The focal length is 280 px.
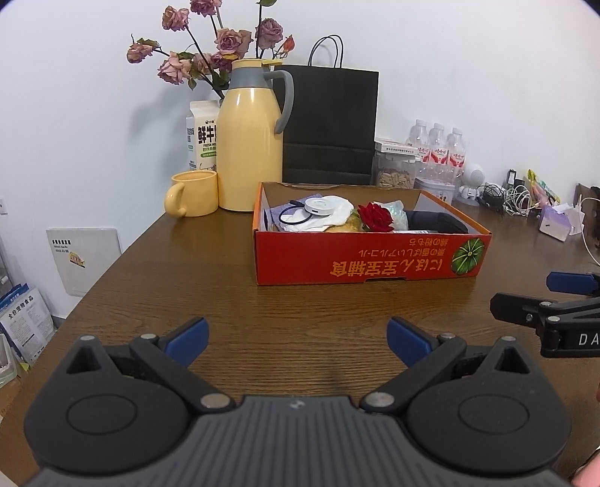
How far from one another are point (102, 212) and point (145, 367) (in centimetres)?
99.4

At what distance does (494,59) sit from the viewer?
58.1cm

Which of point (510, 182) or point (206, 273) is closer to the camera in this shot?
point (206, 273)

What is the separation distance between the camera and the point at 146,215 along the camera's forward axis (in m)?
0.823

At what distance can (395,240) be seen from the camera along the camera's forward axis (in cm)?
31.2

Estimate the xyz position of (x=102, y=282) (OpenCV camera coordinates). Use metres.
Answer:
(-0.267, 0.043, 0.312)

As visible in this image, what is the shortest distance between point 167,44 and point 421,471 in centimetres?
93.5

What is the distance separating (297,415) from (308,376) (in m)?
0.174

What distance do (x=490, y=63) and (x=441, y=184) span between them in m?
0.497

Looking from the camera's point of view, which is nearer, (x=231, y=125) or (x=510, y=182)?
(x=231, y=125)

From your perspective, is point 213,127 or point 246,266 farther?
point 213,127

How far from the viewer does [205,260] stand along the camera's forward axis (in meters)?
0.380

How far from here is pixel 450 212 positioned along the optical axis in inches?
17.01

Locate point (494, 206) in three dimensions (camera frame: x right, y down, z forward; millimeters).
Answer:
(624, -140, 728)

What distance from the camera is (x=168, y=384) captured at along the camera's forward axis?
65 millimetres

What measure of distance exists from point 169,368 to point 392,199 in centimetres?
52.7

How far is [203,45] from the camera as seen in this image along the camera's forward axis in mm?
597

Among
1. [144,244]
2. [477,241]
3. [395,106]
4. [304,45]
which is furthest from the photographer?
[395,106]

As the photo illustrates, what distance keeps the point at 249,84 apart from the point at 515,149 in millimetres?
898

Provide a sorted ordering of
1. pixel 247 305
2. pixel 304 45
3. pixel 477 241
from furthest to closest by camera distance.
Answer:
pixel 304 45, pixel 477 241, pixel 247 305

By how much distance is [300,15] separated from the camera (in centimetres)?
56.6

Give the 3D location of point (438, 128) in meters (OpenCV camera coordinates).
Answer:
(0.406, -0.353, 0.685)

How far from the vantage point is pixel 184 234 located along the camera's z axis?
456mm
